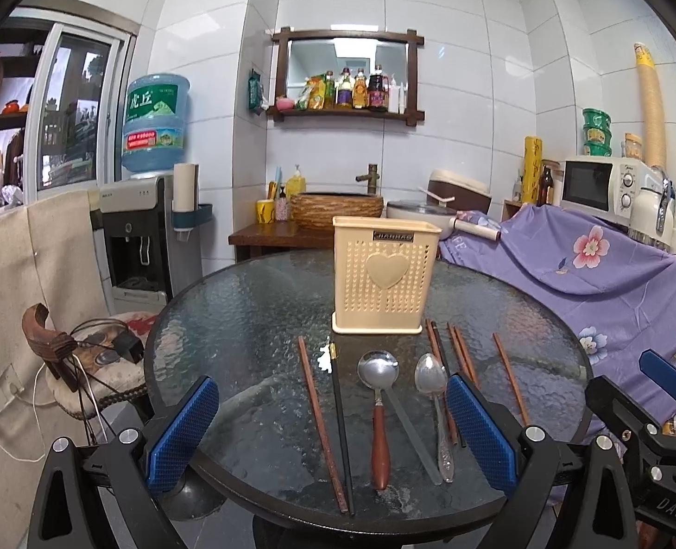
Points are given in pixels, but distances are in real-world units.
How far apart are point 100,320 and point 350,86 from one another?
1.371 metres

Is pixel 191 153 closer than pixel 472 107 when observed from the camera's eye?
Yes

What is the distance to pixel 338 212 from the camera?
101.8 centimetres

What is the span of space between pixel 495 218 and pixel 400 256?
4.338ft

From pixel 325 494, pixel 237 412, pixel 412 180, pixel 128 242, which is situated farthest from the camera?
pixel 412 180

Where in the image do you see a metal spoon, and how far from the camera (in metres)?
[429, 375], 0.289 metres

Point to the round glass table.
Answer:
(241, 335)

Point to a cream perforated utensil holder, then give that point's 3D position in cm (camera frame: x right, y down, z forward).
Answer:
(386, 281), at (6.5, 1.0, 37.8)

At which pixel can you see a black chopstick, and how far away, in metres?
(342, 427), 0.238 metres

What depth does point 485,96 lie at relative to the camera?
1.164 meters

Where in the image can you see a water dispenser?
[144, 242]

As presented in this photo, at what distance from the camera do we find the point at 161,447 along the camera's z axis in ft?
0.197

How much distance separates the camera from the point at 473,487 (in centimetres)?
16.5

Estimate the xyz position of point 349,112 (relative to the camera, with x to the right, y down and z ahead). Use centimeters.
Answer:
(5.7, -77.4, 119.7)

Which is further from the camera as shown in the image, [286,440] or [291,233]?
[291,233]

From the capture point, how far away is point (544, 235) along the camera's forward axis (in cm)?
92.0

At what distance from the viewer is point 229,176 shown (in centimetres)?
102.4

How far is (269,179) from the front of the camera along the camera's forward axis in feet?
4.612

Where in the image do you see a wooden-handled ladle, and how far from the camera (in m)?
(379, 402), 0.267 m

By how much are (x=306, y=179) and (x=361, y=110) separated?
1.472ft

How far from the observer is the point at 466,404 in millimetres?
88

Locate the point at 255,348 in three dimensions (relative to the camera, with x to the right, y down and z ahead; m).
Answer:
(-0.110, 0.097, 0.358)

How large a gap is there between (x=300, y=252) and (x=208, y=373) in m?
0.554
